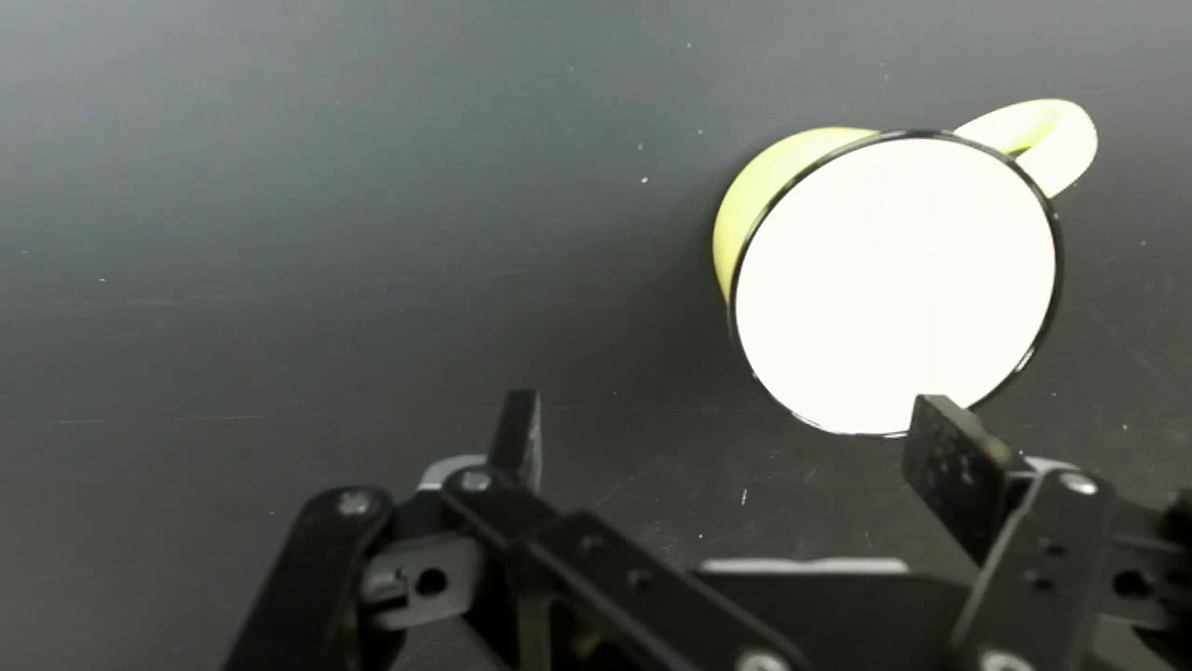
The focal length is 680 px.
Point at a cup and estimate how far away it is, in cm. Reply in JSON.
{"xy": [895, 280], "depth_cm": 19.8}
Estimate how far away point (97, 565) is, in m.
0.350
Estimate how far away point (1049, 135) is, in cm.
20.7
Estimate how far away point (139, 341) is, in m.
0.304
